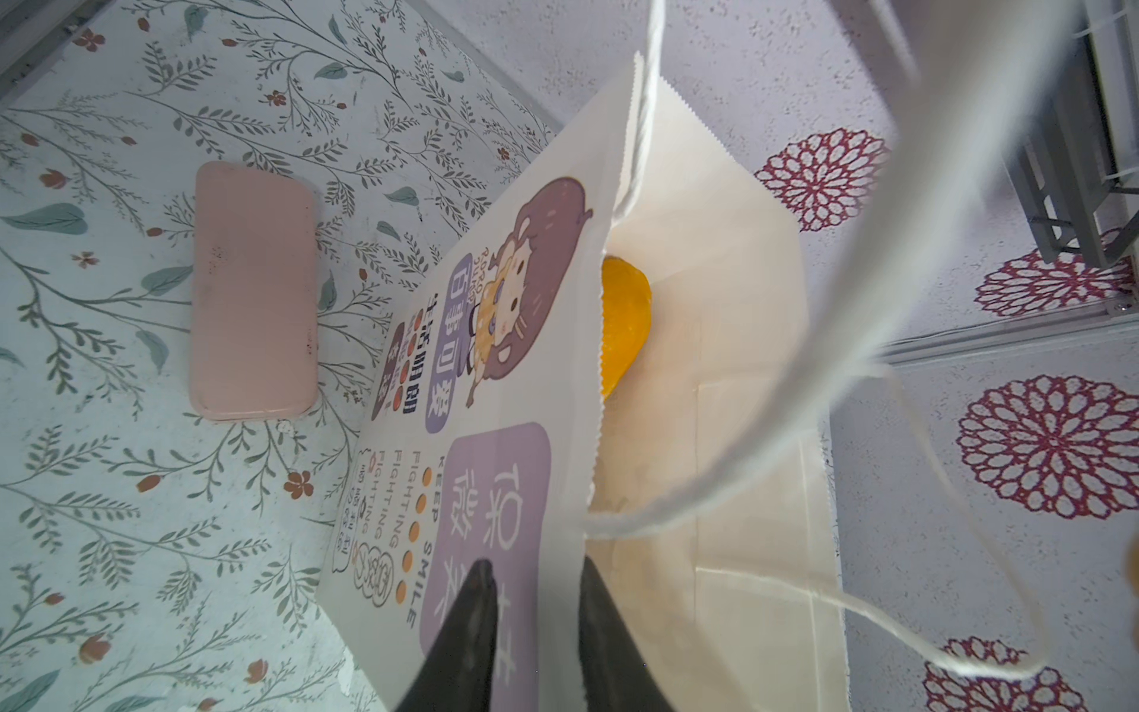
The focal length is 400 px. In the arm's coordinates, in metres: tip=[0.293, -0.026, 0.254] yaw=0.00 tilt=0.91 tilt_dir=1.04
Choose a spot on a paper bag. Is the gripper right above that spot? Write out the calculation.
Paper bag: pixel (480, 453)
Spot straight below the gripper: (530, 582)
Gap right in the image ≈ 0.005 m, ignoring height (the point only appears left of the landing spot because of the viewpoint)
Gap up in the image ≈ 0.030 m
Image right, in the arm's axes = (cos(yaw), sin(yaw)) = (cos(0.00), sin(0.00)) = (1.000, 0.000)
Image up, in the arm's axes = (-sin(yaw), cos(yaw)) = (0.000, 1.000)
Move = gap right × image right + gap up × image up = 0.005 × (1.000, 0.000) + 0.030 × (0.000, 1.000) = (0.005, 0.030) m
Target = tip + move = (0.293, -0.026) + (0.005, 0.030) = (0.298, 0.004) m
Distance to move = √(0.005² + 0.030²) = 0.030 m
Lined up (within 0.02 m)? 0.030 ≥ 0.02, so no
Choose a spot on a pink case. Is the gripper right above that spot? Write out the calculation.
Pink case: pixel (255, 231)
Spot straight below the gripper: (530, 582)
Gap right in the image ≈ -0.082 m
Gap up in the image ≈ 0.176 m
Image right, in the arm's axes = (cos(yaw), sin(yaw)) = (cos(0.00), sin(0.00)) = (1.000, 0.000)
Image up, in the arm's axes = (-sin(yaw), cos(yaw)) = (0.000, 1.000)
Move = gap right × image right + gap up × image up = -0.082 × (1.000, 0.000) + 0.176 × (0.000, 1.000) = (-0.082, 0.176) m
Target = tip + move = (0.293, -0.026) + (-0.082, 0.176) = (0.211, 0.150) m
Distance to move = √((-0.082)² + 0.176²) = 0.194 m
Lined up (within 0.02 m)? 0.194 ≥ 0.02, so no
